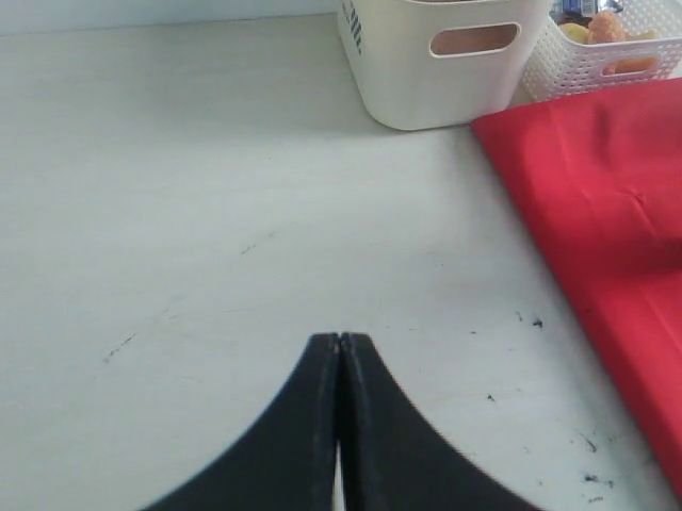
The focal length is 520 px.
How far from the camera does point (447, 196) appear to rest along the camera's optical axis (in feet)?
1.567

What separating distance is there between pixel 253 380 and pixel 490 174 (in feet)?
0.943

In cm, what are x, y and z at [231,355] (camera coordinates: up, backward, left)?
(-9.0, -38.2, 7.8)

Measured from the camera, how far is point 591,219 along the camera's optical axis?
439 mm

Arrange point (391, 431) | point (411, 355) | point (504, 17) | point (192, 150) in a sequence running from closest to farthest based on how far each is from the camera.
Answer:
point (391, 431) → point (411, 355) → point (504, 17) → point (192, 150)

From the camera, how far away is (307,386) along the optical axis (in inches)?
3.54

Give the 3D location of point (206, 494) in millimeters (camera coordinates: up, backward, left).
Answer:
(-30, -60, 15)

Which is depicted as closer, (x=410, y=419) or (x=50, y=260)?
(x=410, y=419)

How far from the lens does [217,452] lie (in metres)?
0.342

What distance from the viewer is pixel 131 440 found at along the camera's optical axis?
34.6cm

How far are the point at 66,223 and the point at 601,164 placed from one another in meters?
0.475

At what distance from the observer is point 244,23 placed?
2.134 ft

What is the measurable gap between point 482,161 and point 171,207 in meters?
0.293

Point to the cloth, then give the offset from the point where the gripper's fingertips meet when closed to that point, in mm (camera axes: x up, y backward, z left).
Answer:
(598, 201), offset (57, -332, -220)

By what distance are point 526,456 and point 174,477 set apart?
0.738 ft

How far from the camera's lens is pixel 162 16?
64.1cm

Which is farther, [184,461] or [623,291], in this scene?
[623,291]

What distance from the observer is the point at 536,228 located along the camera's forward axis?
1.447 feet
